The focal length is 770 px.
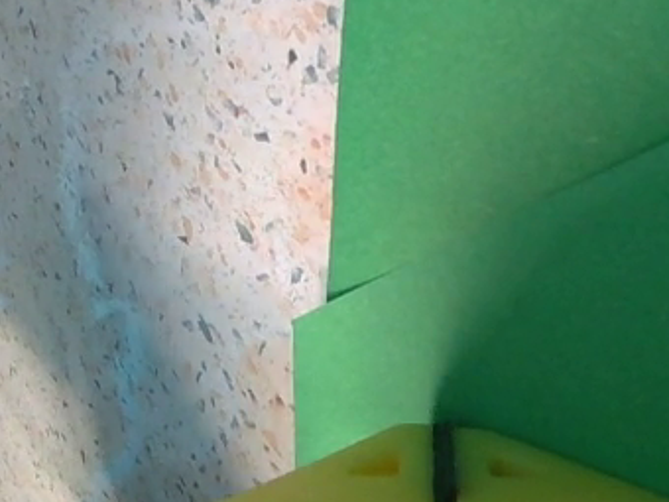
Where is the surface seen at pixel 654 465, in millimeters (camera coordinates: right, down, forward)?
(29, 20, 69)

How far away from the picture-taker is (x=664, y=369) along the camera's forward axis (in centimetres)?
6.4

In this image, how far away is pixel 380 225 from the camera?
0.289ft

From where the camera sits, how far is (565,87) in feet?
0.21

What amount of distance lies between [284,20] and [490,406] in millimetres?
53

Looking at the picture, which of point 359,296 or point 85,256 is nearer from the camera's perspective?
point 359,296

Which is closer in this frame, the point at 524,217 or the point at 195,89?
the point at 524,217

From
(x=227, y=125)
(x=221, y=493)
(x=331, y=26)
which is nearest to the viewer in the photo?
(x=331, y=26)

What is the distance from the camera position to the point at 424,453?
0.08 m

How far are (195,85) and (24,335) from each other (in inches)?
5.32

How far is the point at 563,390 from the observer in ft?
0.24

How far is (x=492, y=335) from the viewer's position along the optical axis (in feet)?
0.26

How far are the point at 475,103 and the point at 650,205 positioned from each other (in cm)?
2.0

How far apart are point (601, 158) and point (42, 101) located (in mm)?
136

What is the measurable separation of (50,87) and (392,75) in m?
0.11

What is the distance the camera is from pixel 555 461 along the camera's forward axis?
0.08 meters

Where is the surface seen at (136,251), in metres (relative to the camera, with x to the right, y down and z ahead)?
(-0.037, 0.000, 0.152)

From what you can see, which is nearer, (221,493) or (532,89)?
(532,89)

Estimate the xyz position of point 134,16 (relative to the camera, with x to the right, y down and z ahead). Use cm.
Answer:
(-3.2, -3.8, 12.6)

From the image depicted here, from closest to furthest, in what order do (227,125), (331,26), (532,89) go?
(532,89), (331,26), (227,125)

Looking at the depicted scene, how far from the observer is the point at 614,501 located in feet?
0.23

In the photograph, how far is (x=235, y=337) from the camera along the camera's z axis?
0.432ft
